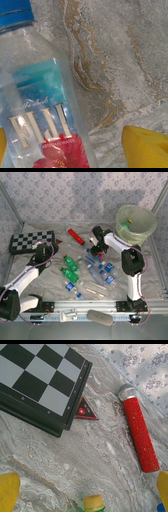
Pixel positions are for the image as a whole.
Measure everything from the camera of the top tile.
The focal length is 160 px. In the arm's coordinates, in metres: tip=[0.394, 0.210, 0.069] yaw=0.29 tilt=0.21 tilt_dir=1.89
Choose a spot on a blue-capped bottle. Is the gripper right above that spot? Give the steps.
Blue-capped bottle: pixel (38, 110)
Where the gripper would land: (64, 134)
Gap right in the picture ≈ -0.015 m
Gap up in the picture ≈ 0.017 m
Picture right, in the arm's axes = (cos(yaw), sin(yaw)) = (cos(0.29), sin(0.29)) = (0.958, 0.286)
Picture up, in the arm's axes = (-sin(yaw), cos(yaw)) = (-0.286, 0.958)
Move = gap right × picture right + gap up × picture up = -0.015 × (0.958, 0.286) + 0.017 × (-0.286, 0.958) = (-0.019, 0.012) m
Goal = tip + move = (0.394, 0.210) + (-0.019, 0.012) = (0.375, 0.222) m
Distance to move = √((-0.019)² + 0.012²) = 0.022 m
Lined up (within 0.02 m)? 0.022 ≥ 0.02, so no
